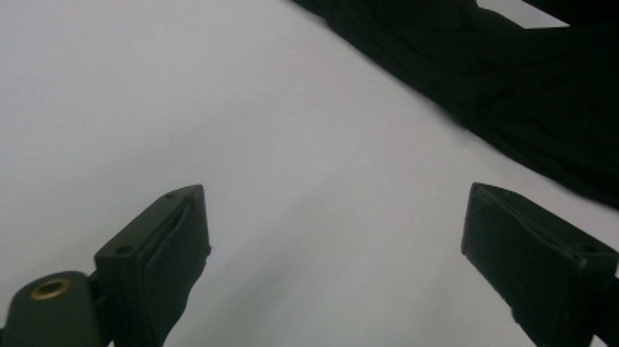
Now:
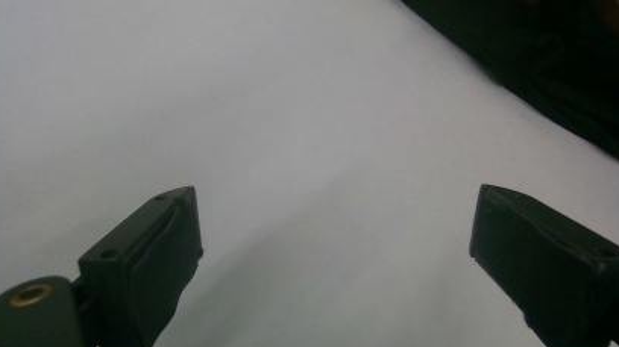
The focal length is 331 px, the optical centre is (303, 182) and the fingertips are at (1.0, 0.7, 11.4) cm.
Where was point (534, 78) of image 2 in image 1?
[496, 119]
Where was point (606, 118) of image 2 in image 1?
[563, 156]
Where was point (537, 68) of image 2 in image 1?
[496, 113]
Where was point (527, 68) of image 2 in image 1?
[488, 111]
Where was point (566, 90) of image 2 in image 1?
[525, 130]
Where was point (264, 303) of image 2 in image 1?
out of view
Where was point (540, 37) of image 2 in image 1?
[495, 85]
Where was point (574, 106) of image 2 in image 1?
[533, 146]
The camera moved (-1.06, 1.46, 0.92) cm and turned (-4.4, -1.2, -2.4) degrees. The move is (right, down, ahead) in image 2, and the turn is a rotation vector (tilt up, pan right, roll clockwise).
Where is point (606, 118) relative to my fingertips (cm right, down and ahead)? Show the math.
Same point in image 1: (563, 156)
Lens distortion: small
With the camera's turn undone = (563, 156) rotated by (4.4, 1.2, 2.4) degrees = (578, 141)
Parallax in x = 578 - 606 = -28 px
Pixels from centre = 578 - 303 = 275 px
Depth = (focal length * move right - pixels from centre * move ahead) / parallax = (331 * (-1.06) - 275 * 0.92) / (-28) = (-350.86 - 253) / (-28) = -603.86 / (-28) = 21.6 cm
Right of the camera ~ 20.0 cm
Down from the camera ~ -4.2 cm
From the fingertips = (right, down, depth) - fingertips = (20.0, -4.2, 21.6) - (1.0, 0.7, 11.4) = (19.0, -4.9, 10.2) cm
Between the fingers? no
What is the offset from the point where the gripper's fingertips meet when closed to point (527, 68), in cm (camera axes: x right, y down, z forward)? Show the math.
Same point in image 1: (488, 111)
Lens distortion: small
With the camera's turn undone = (488, 111) rotated by (4.4, 1.2, 2.4) degrees = (504, 91)
Parallax in x = 504 - 527 = -23 px
Pixels from centre = 504 - 303 = 201 px
Depth = (focal length * move right - pixels from centre * move ahead) / parallax = (331 * (-1.06) - 201 * 0.92) / (-23) = (-350.86 - 184.92) / (-23) = -535.78 / (-23) = 23.3 cm
Right of the camera ~ 15.9 cm
Down from the camera ~ -8.1 cm
From the fingertips = (right, down, depth) - fingertips = (15.9, -8.1, 23.3) - (1.0, 0.7, 11.4) = (14.9, -8.8, 11.9) cm
Between the fingers? no
